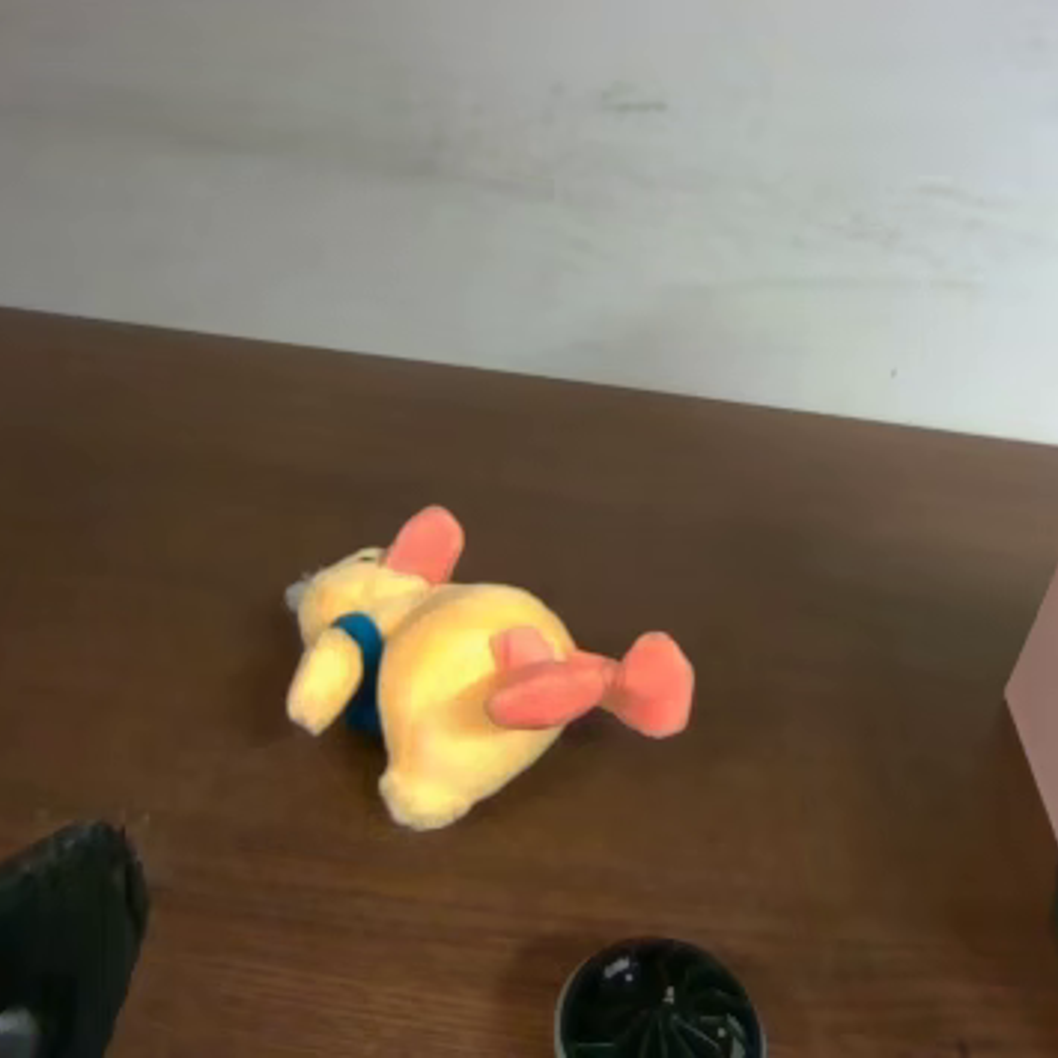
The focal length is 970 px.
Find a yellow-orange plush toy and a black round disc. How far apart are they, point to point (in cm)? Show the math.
Yellow-orange plush toy: pixel (445, 666), depth ≈ 29.8 cm
Black round disc: pixel (651, 996), depth ≈ 24.4 cm
Difference in the image plane ≈ 9.7 cm
Depth difference = 29.8 - 24.4 = 5.4 cm
Straight-line distance = √(difference in the image plane² + depth difference²) = √(9.7² + 5.4²) = 11.1 cm
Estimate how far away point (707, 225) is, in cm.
56.7
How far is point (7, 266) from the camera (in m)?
0.619
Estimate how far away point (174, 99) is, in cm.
55.7
